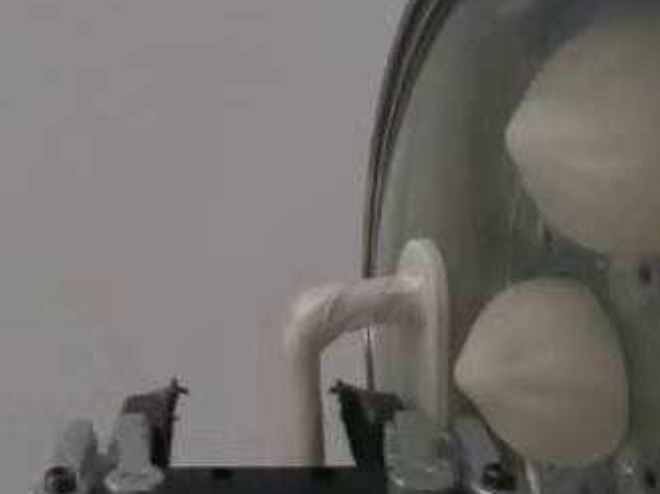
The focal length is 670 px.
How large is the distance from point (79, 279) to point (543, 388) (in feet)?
1.145

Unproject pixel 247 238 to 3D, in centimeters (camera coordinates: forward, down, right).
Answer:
(51.7, -0.6, -6.6)

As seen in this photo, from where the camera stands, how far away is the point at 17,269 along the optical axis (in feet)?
1.559

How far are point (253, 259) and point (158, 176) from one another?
3.84 inches

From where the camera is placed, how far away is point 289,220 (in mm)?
530

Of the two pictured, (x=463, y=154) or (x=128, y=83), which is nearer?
(x=463, y=154)

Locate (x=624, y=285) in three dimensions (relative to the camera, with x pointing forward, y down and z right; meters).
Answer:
(0.270, 0.015, 0.110)

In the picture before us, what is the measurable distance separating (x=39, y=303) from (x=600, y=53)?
415mm

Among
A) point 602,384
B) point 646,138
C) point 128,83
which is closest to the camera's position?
point 646,138

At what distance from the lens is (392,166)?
0.304m

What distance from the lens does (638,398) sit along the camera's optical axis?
26.6cm

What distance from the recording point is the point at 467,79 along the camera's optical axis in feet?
0.883

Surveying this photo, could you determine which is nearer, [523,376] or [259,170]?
[523,376]

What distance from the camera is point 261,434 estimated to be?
532 millimetres

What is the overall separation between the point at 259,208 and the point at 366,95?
130mm

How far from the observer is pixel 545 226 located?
0.312 metres

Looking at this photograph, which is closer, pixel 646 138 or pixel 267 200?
pixel 646 138

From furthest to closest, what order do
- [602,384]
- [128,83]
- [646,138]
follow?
[128,83]
[602,384]
[646,138]

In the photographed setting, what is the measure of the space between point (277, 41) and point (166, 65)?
9.2 centimetres

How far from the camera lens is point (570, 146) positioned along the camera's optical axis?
216mm

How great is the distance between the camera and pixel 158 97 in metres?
0.497

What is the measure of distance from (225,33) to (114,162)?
135mm

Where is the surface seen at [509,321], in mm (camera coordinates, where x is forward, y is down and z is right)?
(283, 30, 71)
